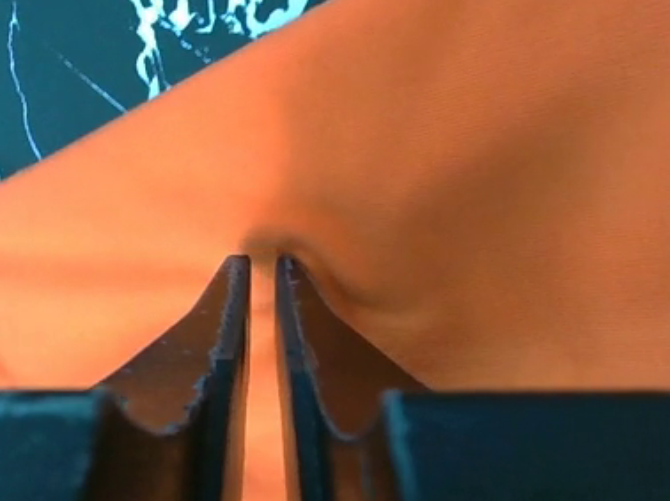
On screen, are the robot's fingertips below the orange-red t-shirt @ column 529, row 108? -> Yes.
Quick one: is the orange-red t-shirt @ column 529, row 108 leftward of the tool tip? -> No.
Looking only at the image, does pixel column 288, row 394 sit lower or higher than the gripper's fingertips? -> Lower.
